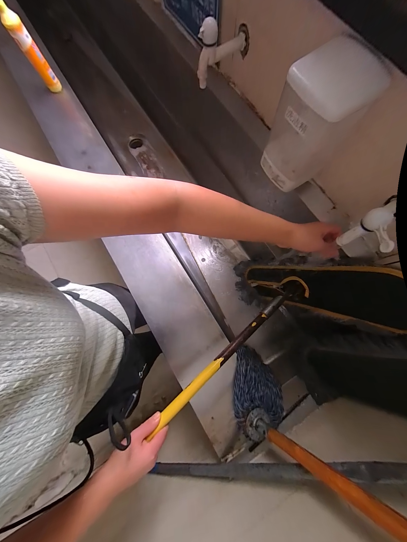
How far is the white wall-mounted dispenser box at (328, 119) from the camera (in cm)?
34.5
